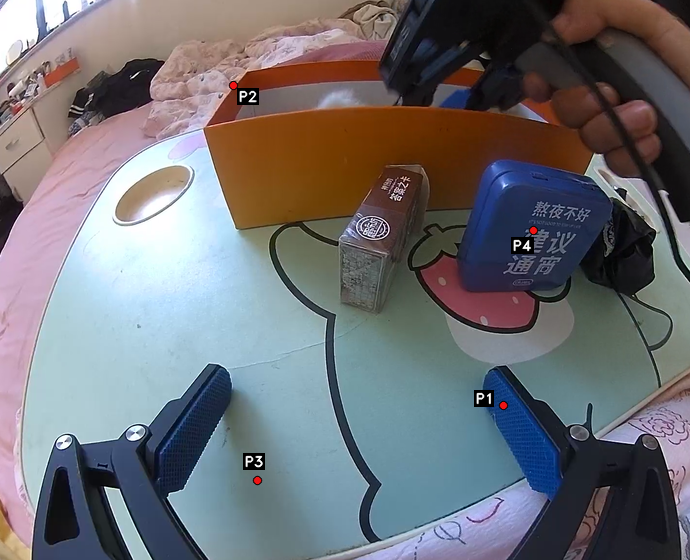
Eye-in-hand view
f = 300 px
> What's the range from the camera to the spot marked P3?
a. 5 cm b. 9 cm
b. 9 cm
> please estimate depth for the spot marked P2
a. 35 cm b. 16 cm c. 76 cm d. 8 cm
b. 16 cm
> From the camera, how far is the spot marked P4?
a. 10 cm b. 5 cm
a. 10 cm
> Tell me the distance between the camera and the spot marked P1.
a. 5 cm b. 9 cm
b. 9 cm
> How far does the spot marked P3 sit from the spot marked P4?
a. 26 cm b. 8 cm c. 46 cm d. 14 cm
d. 14 cm
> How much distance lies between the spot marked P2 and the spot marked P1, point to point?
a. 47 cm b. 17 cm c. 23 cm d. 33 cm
c. 23 cm
